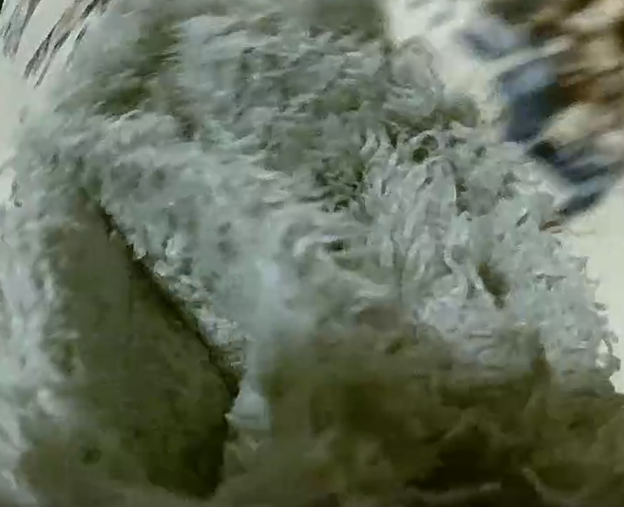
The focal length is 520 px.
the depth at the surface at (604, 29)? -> 215 millimetres
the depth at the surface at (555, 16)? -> 231 millimetres
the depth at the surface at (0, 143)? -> 691 millimetres
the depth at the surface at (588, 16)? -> 221 millimetres
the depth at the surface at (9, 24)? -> 850 millimetres
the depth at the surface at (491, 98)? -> 247 millimetres
